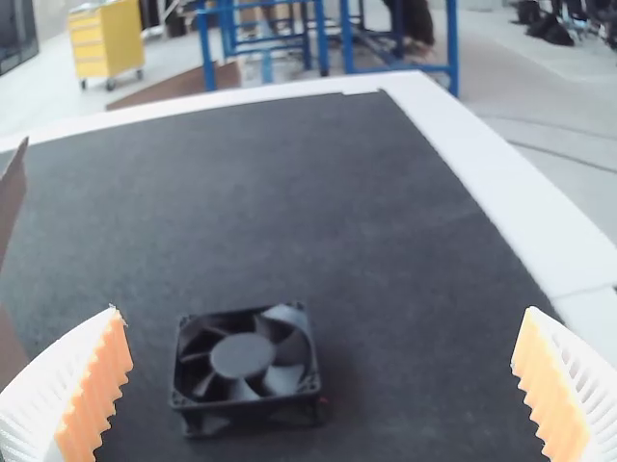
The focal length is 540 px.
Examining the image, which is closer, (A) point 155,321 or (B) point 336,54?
(A) point 155,321

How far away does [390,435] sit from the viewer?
30.5 centimetres

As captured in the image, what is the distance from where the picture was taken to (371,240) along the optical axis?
500mm

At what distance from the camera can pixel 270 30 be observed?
4.906 m

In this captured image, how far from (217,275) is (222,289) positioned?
0.022 metres

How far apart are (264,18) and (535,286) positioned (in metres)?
5.097

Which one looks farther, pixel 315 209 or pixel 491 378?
pixel 315 209

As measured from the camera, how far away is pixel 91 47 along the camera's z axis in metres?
4.184

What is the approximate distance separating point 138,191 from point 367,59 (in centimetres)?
359.9

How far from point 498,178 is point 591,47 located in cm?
615.7

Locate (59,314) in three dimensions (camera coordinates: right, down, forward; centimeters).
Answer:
(-23.7, 6.6, 43.4)

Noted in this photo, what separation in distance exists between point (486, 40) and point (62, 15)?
240.54 inches

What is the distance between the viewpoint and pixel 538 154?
2.602m

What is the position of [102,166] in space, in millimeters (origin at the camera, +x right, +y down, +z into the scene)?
(-322, -114, 737)

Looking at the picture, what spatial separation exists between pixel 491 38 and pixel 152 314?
6.039m

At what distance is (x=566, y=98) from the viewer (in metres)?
3.449

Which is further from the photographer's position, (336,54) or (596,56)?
(596,56)

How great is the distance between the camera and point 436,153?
0.675 m

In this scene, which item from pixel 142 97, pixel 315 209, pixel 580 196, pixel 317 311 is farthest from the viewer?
pixel 142 97

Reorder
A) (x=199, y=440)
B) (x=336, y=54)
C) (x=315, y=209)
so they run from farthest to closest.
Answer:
(x=336, y=54) → (x=315, y=209) → (x=199, y=440)

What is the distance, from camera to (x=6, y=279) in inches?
19.29

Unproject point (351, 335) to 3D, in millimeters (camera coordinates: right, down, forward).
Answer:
(26, 69, 389)

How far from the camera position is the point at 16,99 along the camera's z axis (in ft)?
15.804
